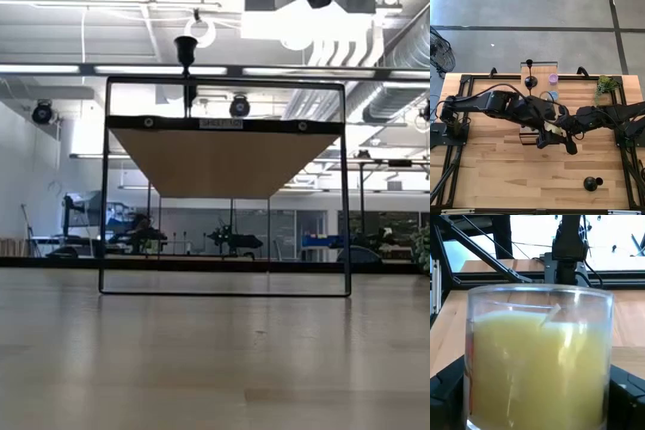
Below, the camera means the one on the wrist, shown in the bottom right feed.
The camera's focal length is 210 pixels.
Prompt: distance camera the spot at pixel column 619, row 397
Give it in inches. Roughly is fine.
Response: about 3 in

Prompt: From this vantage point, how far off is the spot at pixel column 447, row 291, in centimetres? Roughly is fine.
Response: about 61 cm

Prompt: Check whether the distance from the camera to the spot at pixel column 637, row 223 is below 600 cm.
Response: yes

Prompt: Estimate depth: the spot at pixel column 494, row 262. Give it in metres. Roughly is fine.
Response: about 0.56 m

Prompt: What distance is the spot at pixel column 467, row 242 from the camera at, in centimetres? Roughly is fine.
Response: about 53 cm

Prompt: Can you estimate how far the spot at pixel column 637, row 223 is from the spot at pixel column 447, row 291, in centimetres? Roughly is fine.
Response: about 317 cm

